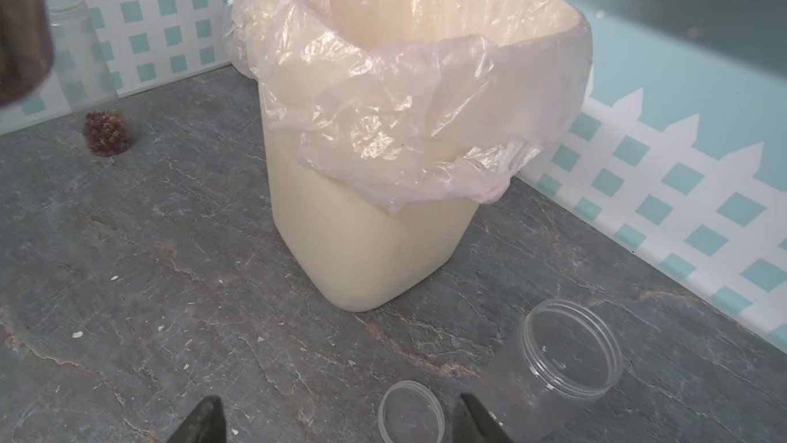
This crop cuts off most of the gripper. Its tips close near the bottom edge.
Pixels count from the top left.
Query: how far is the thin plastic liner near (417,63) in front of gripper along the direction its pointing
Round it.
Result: About 0.13 m
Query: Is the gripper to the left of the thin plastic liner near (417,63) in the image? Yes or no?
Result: Yes
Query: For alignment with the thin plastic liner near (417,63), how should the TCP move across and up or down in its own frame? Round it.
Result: 0.04 m to the right; 0.06 m up
